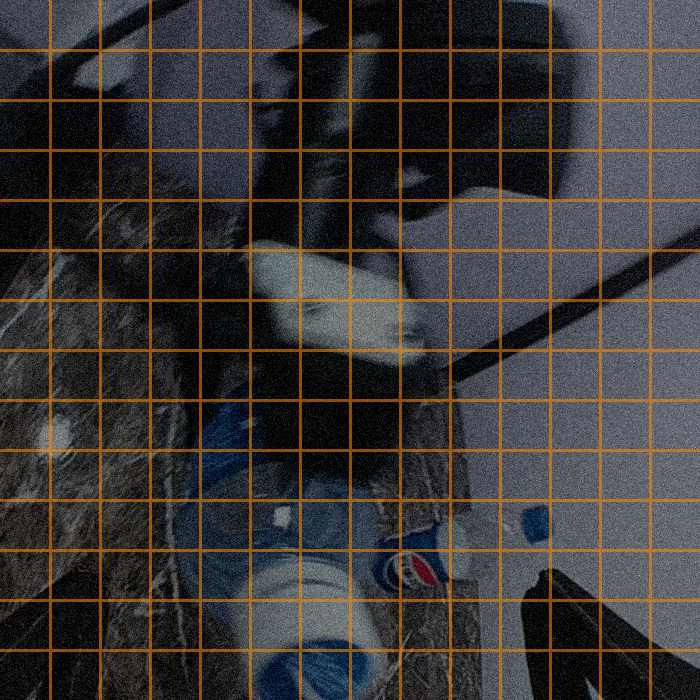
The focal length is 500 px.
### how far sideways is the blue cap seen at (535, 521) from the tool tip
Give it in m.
0.175 meters right

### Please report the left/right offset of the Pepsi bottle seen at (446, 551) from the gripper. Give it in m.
0.110 meters right

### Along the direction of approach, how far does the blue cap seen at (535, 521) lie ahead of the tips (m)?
~0.203 meters

